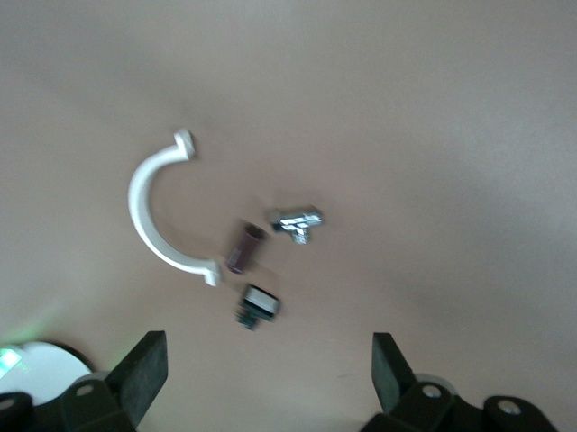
The image puts the white clip seen at x=140, y=206 at a depth of 44.0 cm.
The small fitting seen at x=297, y=222 appears at a camera distance of 42.0 cm.
Of point x=364, y=412 and point x=306, y=22, the one farther from the camera is point x=364, y=412.
